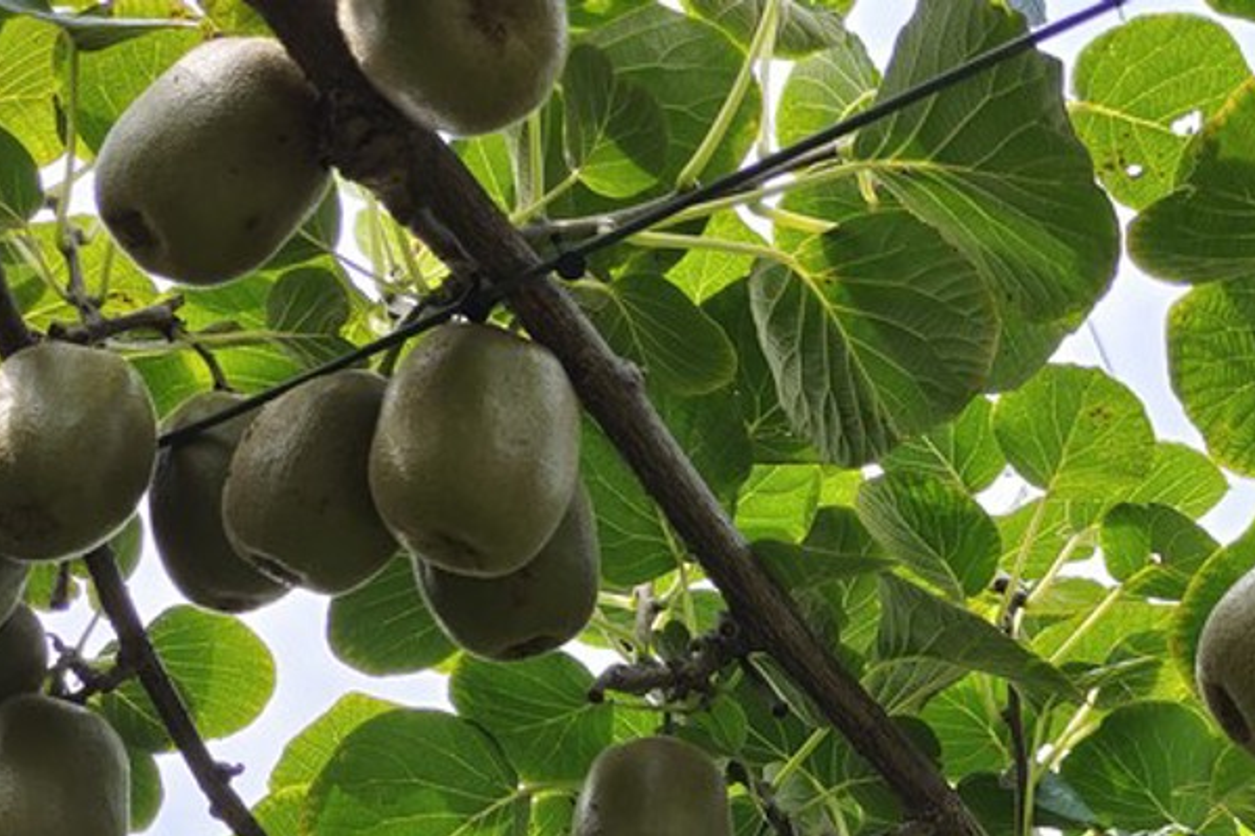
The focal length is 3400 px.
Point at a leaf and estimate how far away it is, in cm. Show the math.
Position in the image: (872, 332)
Opposite edges: (803, 430), (939, 239)
Span in pixels = √((939 - 803)² + (430 - 239)²) = 234 px
True span ≈ 6.9 cm
Depth = focal length × true span / span in pixels = 3400 × 6.9 / 234 = 100.3 cm
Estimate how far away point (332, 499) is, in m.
0.909
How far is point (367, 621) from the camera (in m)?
1.071
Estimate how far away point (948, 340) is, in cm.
99.3
